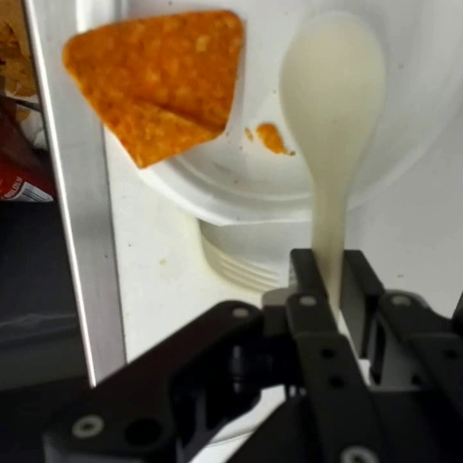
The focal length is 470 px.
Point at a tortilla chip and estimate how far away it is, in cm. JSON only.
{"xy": [164, 71], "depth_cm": 14.9}
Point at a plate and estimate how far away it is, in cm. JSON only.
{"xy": [423, 96], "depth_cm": 19.5}
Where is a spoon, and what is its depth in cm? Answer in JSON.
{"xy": [333, 96], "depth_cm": 16.7}
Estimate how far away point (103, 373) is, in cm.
23.0
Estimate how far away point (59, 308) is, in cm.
44.3
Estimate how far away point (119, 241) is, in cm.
19.3
